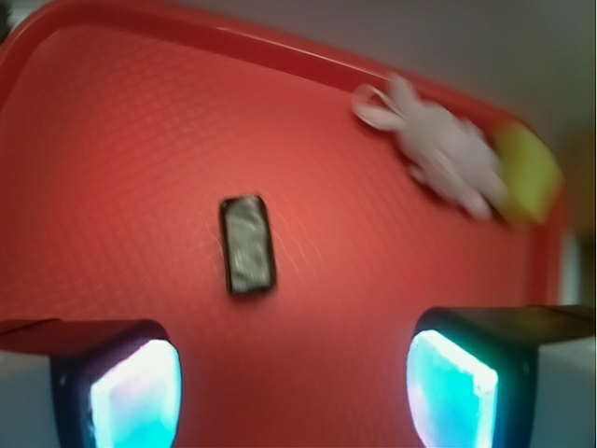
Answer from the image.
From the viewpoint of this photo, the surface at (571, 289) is 20.1 cm away.
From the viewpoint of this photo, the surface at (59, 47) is 17.3 cm away.
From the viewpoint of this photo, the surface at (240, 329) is 16.3 cm away.
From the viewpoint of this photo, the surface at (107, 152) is 16.8 cm away.
